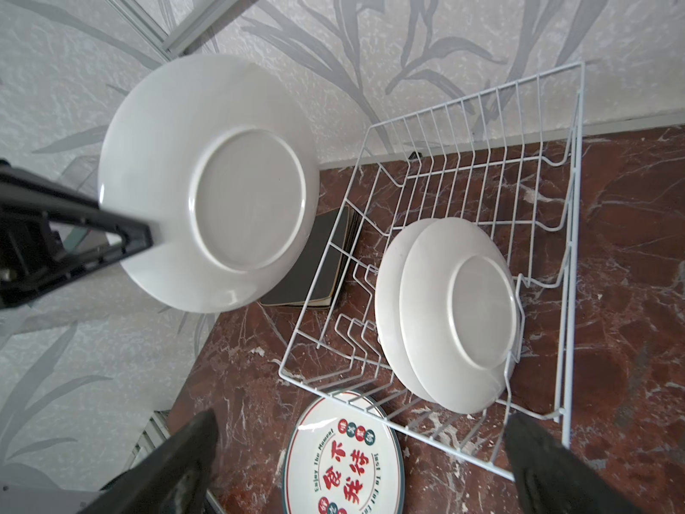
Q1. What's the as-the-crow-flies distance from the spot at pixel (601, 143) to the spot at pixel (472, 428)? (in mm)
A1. 418mm.

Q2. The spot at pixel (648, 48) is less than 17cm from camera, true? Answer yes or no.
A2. No.

